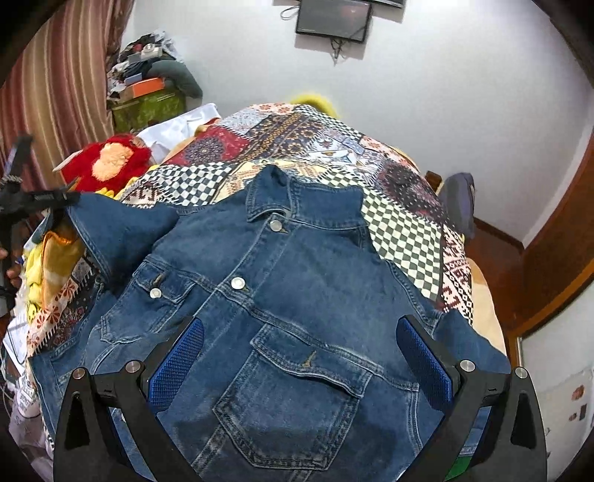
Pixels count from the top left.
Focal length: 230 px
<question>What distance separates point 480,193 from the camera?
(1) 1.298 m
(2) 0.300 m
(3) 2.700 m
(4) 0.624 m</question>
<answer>(1) 1.298 m</answer>
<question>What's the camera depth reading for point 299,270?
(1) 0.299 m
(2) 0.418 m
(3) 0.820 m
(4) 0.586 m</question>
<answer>(1) 0.299 m</answer>
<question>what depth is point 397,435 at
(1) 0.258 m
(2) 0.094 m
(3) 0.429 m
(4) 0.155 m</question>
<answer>(4) 0.155 m</answer>
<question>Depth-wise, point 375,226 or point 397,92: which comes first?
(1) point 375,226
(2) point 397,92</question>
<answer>(1) point 375,226</answer>
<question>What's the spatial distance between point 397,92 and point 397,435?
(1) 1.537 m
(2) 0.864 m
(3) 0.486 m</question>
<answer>(1) 1.537 m</answer>
